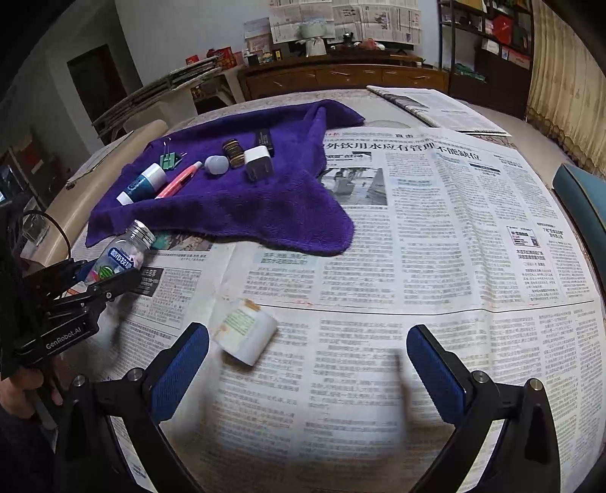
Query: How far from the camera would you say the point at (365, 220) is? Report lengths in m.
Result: 0.184 m
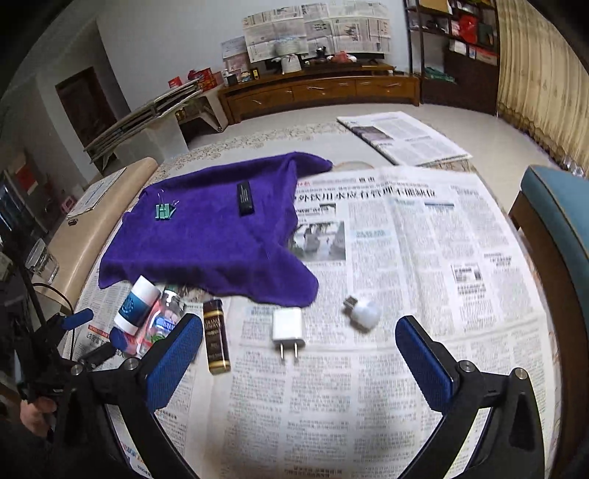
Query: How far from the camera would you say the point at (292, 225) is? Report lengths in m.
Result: 0.274 m
